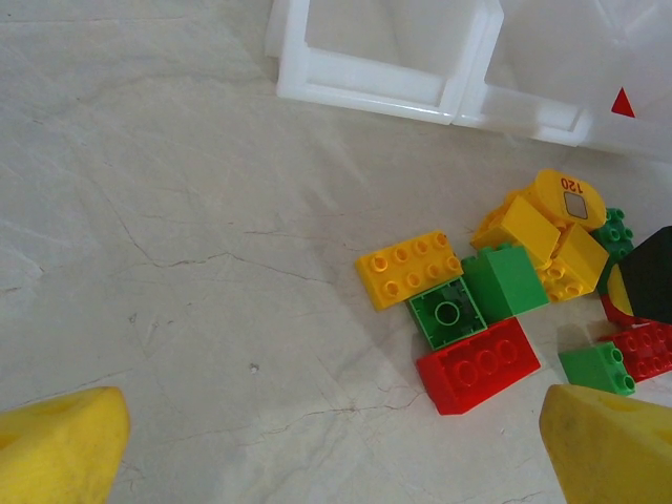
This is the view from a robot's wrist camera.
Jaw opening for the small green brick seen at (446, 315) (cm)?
~3.4 centimetres

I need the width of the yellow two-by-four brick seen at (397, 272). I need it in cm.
~3.0 centimetres

